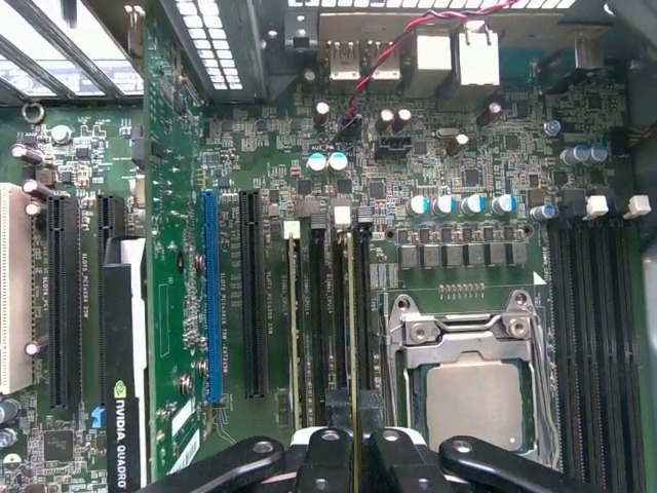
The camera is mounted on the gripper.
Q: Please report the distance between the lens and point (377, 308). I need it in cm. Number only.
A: 18.6
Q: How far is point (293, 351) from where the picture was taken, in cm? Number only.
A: 17.8
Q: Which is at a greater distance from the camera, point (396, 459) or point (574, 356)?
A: point (574, 356)
